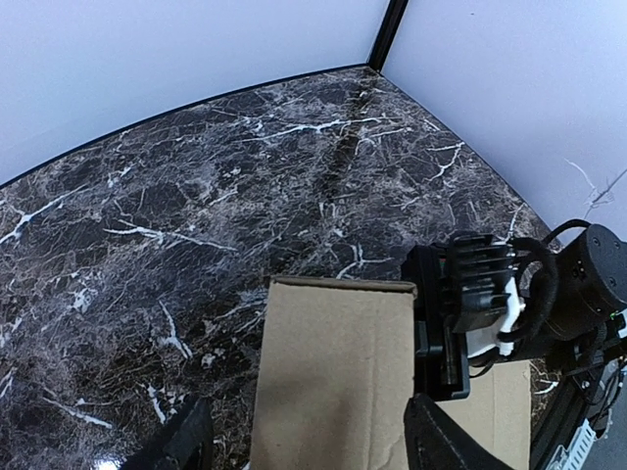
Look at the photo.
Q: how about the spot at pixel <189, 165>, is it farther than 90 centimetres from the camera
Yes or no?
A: No.
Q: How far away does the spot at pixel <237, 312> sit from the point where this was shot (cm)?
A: ~34.5 centimetres.
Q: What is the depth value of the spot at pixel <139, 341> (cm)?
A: ~30.5 centimetres.
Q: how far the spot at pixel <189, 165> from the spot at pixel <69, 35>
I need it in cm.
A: ~26.1 centimetres.
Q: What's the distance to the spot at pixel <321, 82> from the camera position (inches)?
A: ~24.8 inches.
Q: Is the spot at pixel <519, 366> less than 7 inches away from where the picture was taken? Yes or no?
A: No.
